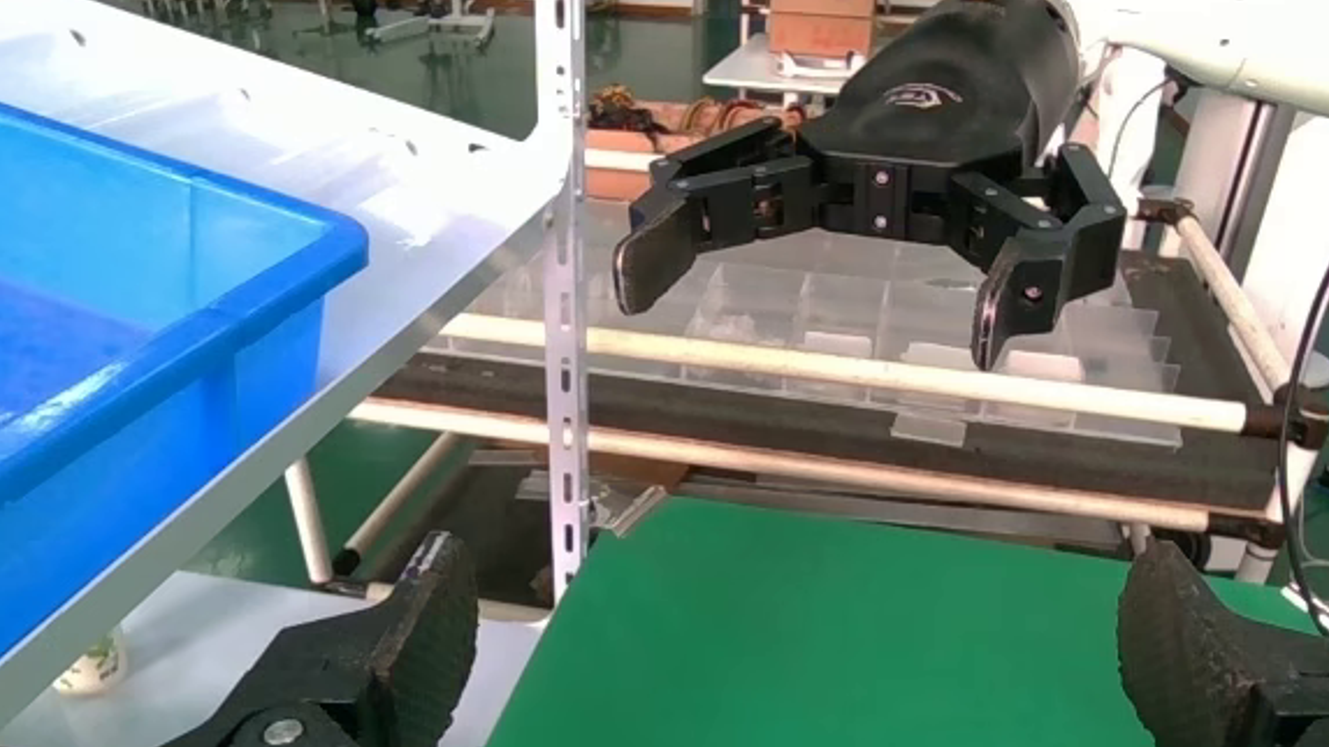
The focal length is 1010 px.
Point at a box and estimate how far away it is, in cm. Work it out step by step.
Location: (817, 3)
Edge pixels: (771, 10), (873, 15)
Size in pixels = √((873 - 771)² + (15 - 10)²) = 102 px
True size ≈ 31.4 cm
Distance from the camera = focal length × true size / size in pixels = 1010 × 31.4 / 102 = 310.9 cm
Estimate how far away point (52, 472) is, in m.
0.25
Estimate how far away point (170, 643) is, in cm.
83.3
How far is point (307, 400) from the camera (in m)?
0.39
